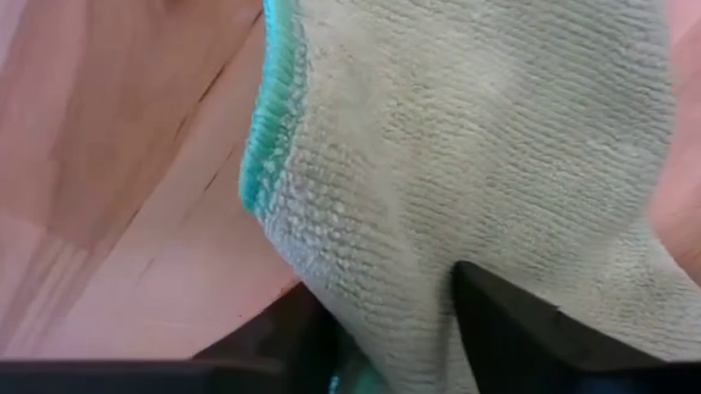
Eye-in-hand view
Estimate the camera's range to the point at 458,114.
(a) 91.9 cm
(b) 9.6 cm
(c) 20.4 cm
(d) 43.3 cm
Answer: (b) 9.6 cm
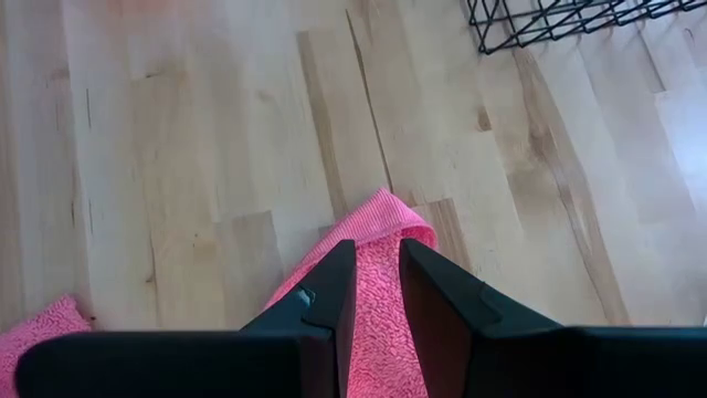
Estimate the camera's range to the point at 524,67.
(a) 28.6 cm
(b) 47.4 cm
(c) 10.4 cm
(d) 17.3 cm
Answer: (a) 28.6 cm
